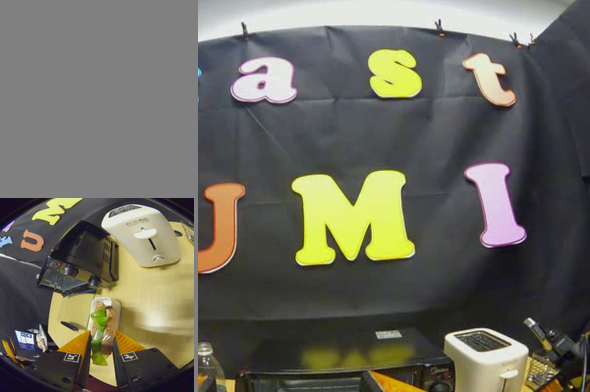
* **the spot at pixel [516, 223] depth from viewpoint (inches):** 38
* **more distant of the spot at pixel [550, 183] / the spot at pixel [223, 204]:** spot at pixel [550, 183]
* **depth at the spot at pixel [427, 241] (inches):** 35
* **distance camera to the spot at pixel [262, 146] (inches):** 34
